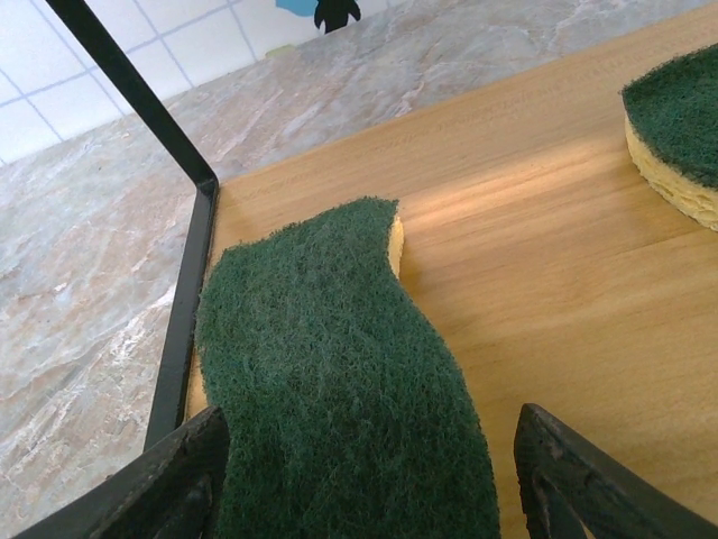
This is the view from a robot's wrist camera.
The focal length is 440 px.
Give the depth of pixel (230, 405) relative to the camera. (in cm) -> 11.2
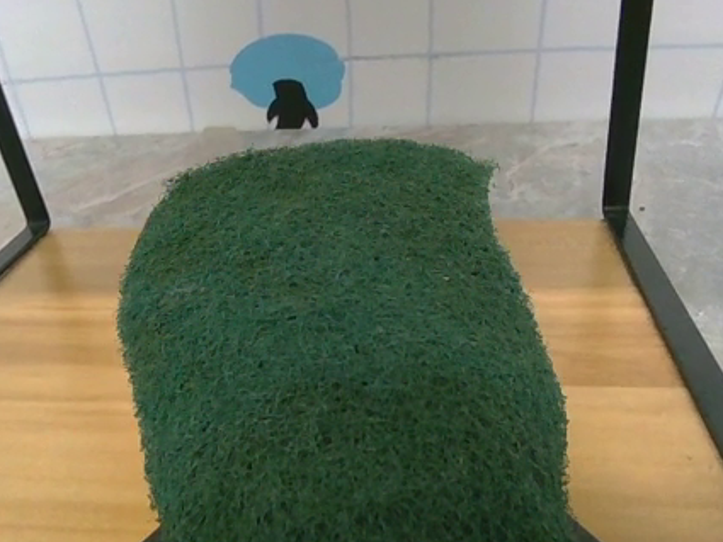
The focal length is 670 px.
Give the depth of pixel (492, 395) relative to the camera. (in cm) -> 8.3
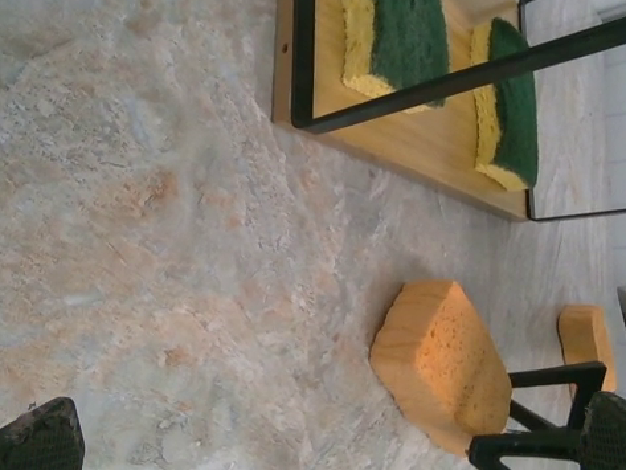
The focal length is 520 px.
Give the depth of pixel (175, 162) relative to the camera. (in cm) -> 19.8
